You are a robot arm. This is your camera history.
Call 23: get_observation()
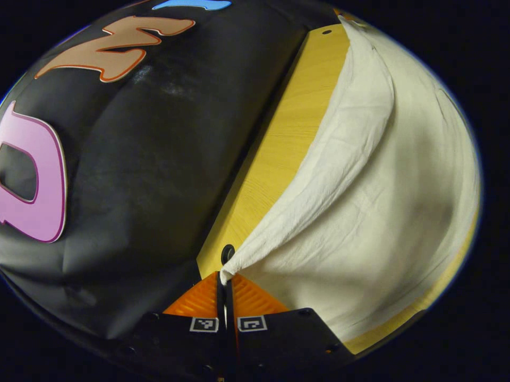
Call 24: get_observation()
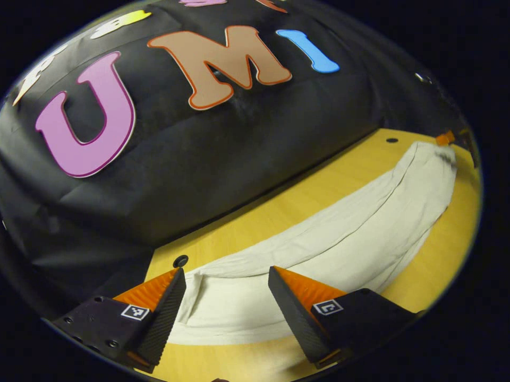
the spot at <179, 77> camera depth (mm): 287
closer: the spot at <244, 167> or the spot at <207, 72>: spot at <207, 72>
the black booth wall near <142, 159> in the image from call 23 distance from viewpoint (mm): 262
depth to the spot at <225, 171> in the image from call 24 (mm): 453
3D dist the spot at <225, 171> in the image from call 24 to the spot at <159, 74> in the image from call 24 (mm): 345
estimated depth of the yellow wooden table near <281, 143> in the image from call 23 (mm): 331
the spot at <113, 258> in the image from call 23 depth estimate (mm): 258
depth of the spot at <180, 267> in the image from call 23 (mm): 407
